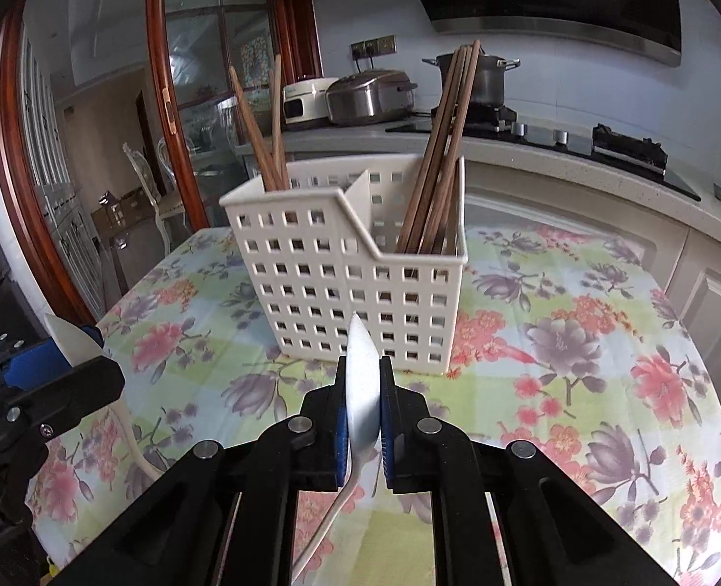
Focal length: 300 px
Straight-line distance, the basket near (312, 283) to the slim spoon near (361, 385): 11 cm.
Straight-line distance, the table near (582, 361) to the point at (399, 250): 19 cm.
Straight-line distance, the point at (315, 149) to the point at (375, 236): 73 cm.
